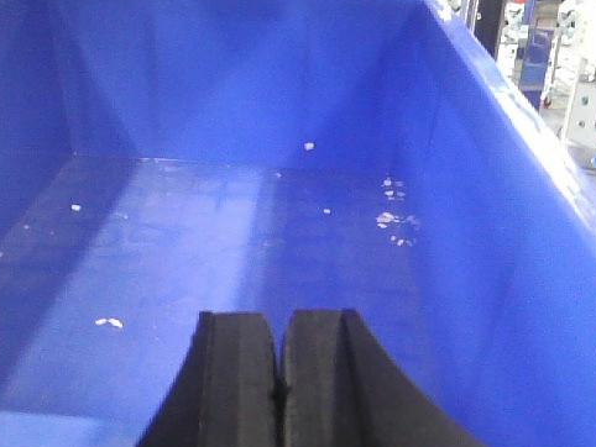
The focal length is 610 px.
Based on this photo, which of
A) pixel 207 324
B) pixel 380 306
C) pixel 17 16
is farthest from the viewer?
pixel 17 16

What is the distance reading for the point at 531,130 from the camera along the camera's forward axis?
0.877 ft

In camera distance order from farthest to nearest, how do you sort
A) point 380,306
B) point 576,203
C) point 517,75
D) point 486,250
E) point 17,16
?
1. point 517,75
2. point 17,16
3. point 380,306
4. point 486,250
5. point 576,203

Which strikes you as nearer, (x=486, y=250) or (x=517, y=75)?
(x=486, y=250)

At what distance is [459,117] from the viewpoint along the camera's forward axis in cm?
35.7

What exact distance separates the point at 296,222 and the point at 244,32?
0.170m

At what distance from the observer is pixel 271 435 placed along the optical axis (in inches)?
3.22

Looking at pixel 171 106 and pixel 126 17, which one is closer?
pixel 126 17

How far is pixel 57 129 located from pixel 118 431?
45.2cm

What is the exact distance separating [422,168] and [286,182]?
0.465 ft

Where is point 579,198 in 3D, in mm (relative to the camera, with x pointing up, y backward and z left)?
(9, -219, -98)

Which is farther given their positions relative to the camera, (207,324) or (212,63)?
(212,63)

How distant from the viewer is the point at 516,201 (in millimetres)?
261

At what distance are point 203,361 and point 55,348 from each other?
308 mm

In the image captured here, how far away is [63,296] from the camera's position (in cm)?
40.8

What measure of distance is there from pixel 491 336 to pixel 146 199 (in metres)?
0.325

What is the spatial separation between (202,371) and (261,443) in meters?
0.018

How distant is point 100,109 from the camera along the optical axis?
0.557 metres

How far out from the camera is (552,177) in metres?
0.231

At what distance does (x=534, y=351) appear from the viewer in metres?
0.239

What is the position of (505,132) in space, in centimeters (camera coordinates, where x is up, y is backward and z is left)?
(4.1, -27.6, -9.2)

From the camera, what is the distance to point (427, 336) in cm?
39.8

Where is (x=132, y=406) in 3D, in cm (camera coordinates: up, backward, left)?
(-9.9, -33.7, 8.9)
